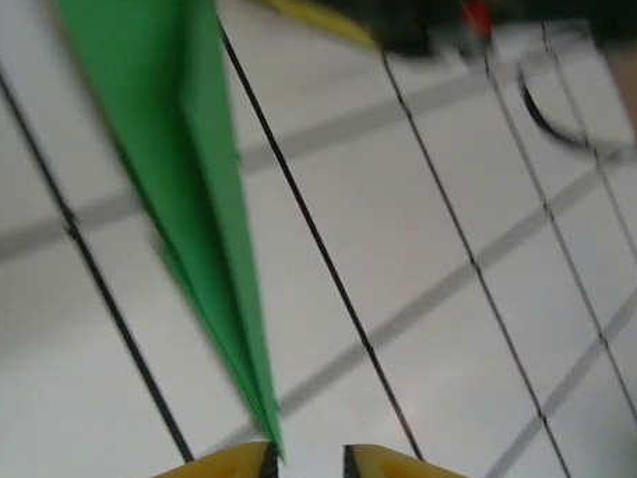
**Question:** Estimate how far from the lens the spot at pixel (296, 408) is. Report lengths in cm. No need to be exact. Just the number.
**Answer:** 23

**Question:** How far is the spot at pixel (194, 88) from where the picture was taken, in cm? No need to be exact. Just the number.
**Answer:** 21

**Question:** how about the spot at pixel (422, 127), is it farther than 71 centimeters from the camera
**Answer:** no

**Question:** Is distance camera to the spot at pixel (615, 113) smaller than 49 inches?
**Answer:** yes

